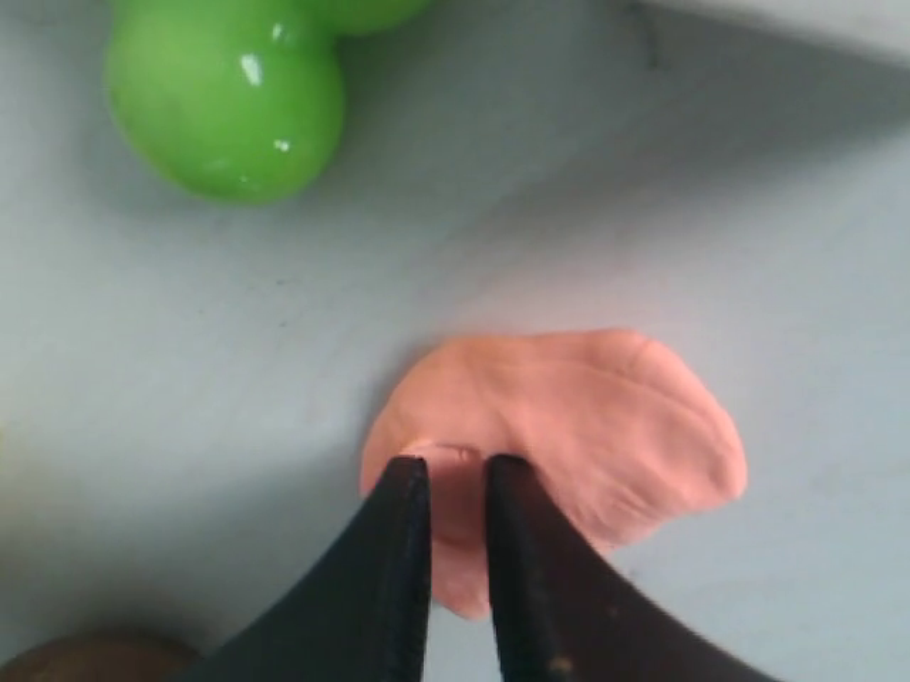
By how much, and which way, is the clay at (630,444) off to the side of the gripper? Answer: 26 millimeters to the right
